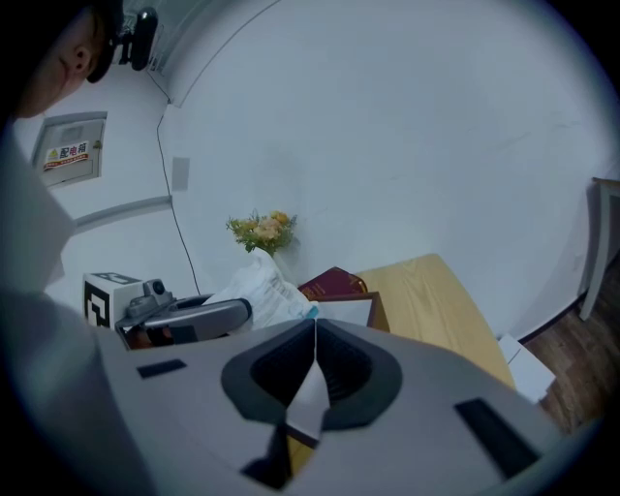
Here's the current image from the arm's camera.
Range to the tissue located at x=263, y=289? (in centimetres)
14.1 centimetres.
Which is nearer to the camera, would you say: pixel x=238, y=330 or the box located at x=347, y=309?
Pixel x=238, y=330.
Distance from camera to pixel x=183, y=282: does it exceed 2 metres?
No.
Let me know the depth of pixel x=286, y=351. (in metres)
0.067 metres.
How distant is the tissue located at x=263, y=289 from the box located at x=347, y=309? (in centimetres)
15.4 centimetres.
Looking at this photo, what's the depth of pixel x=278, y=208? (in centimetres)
49.8 centimetres.
